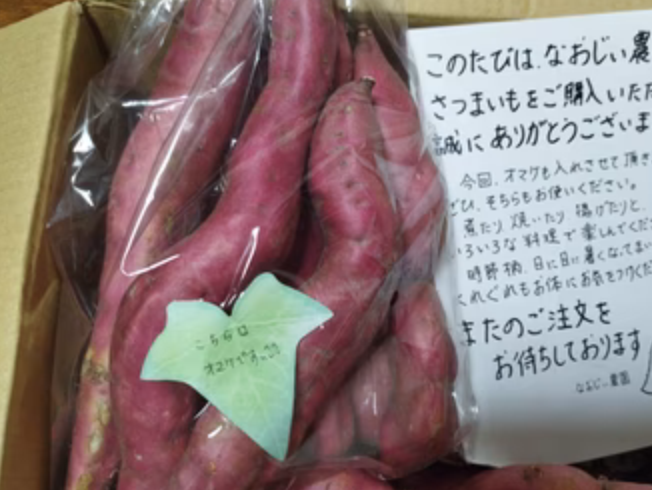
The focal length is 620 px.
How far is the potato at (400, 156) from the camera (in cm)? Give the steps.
Endpoints: (369, 30), (429, 277)
Actual size ~ 13.9 cm
Apparent size = sqrt((429 - 369)**2 + (277 - 30)**2) = 254 px
Distance from the camera = focal length * actual size / apparent size = 620 * 13.9 / 254 = 33.9 cm
